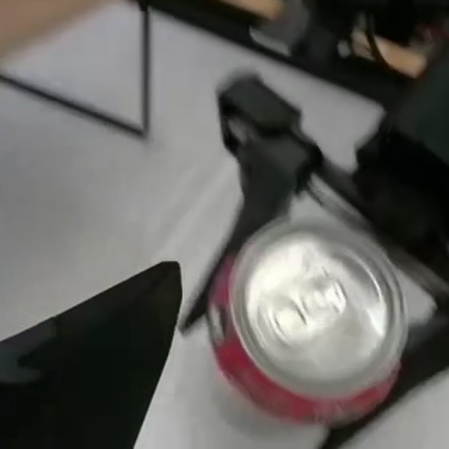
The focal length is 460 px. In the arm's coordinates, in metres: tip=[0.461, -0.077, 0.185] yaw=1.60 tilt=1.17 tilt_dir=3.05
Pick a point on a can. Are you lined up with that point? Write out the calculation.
Can: pixel (306, 310)
Where the gripper would land if lowered vertically: (294, 344)
Error right in the picture ~ 0.002 m
Error up in the picture ~ 0.010 m
Picture right, in the arm's axes = (cos(yaw), sin(yaw)) = (cos(1.60), sin(1.60)) = (-0.029, 1.000)
Picture up, in the arm's axes = (-sin(yaw), cos(yaw)) = (-1.000, -0.029)
Move = error right * picture right + error up * picture up = 0.002 * (-0.029, 1.000) + 0.010 * (-1.000, -0.029) = (-0.010, 0.002) m
Goal = tip + move = (0.461, -0.077) + (-0.010, 0.002) = (0.451, -0.075) m
Length of the move = sqrt((-0.010)**2 + 0.002**2) = 0.010 m
Lined up (within 0.02 m)? 0.010 < 0.02, so yes
